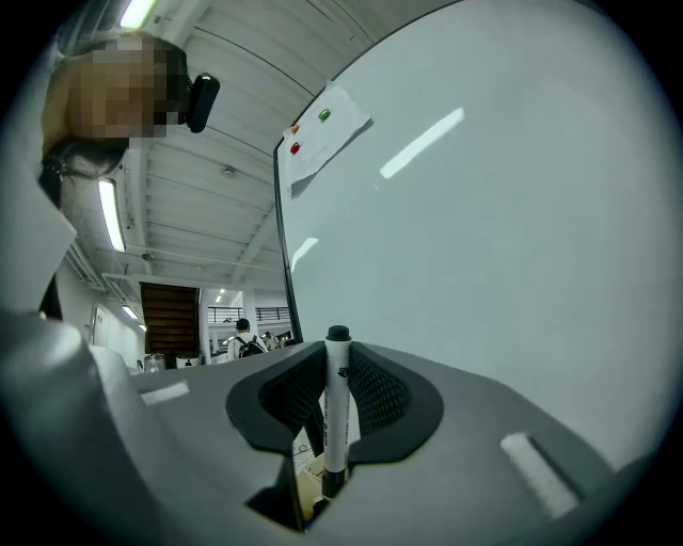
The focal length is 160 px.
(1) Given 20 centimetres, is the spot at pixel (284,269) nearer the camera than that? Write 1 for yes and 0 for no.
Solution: 0
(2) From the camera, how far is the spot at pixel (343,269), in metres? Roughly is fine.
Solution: roughly 0.18 metres
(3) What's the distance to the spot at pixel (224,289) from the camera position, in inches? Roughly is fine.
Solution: roughly 107 inches
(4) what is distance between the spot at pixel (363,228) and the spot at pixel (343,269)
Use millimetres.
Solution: roughly 49 millimetres
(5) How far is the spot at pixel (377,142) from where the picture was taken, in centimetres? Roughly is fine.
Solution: roughly 16 centimetres
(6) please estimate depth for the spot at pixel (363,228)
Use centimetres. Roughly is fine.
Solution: roughly 16 centimetres
